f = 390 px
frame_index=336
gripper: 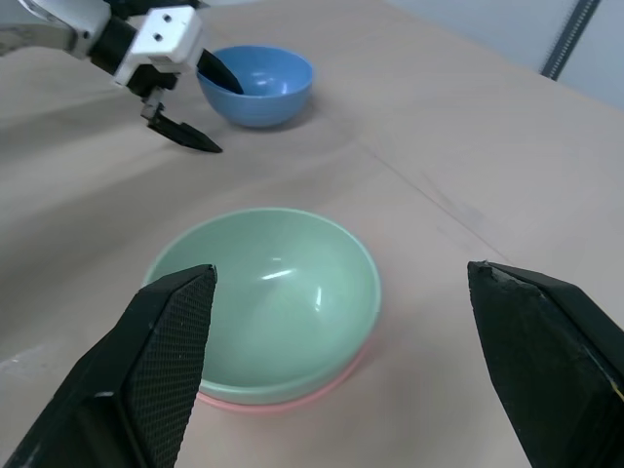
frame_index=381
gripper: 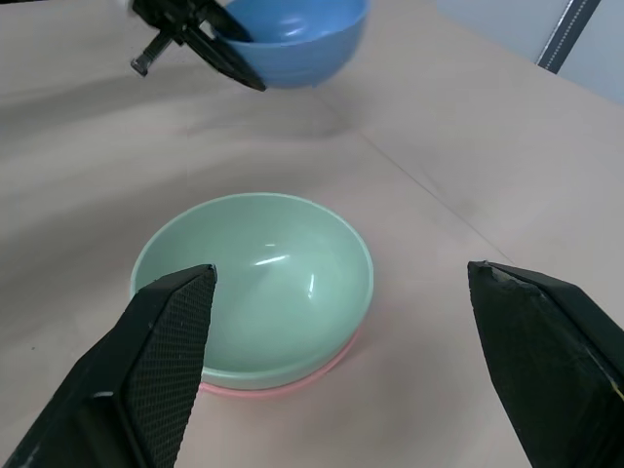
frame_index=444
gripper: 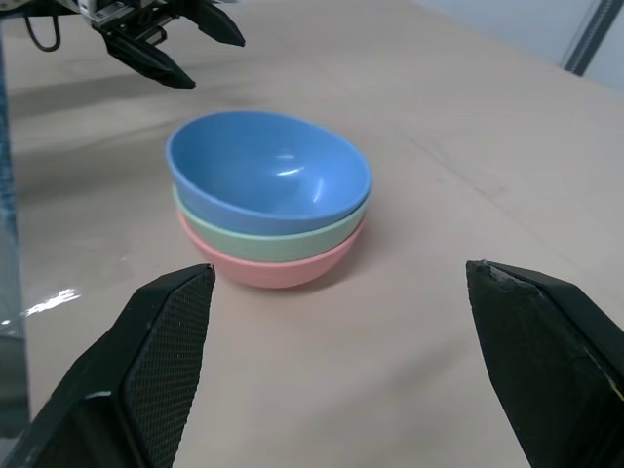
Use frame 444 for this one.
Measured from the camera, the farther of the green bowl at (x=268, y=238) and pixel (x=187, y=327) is the green bowl at (x=268, y=238).
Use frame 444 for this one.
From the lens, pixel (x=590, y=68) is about 748mm away.
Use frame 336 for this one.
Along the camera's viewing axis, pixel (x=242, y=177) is 372mm out.
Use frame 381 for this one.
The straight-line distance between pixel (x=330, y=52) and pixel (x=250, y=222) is 178mm.
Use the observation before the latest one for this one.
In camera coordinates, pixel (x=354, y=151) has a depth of 398mm.
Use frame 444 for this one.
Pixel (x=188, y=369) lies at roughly 80mm from the camera.
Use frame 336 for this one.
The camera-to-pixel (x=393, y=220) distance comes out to 347mm.
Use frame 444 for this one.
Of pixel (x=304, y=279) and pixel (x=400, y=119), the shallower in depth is pixel (x=304, y=279).
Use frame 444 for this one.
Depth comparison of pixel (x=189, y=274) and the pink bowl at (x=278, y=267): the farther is the pink bowl at (x=278, y=267).
